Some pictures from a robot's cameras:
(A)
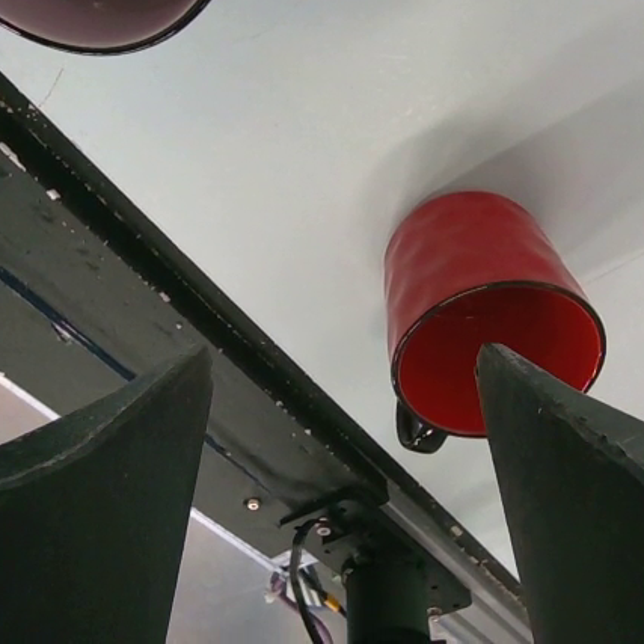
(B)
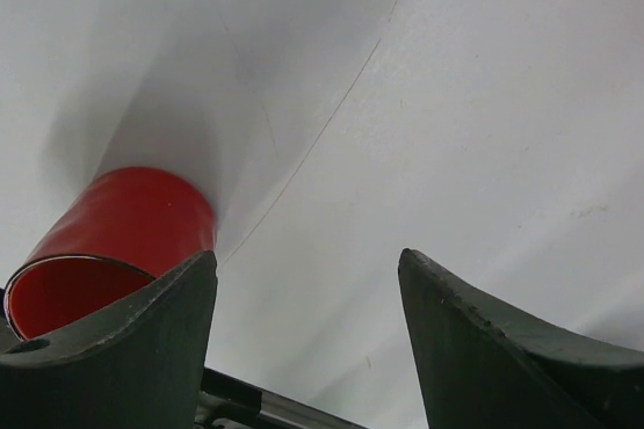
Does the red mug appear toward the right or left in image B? left
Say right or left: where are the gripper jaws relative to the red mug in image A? left
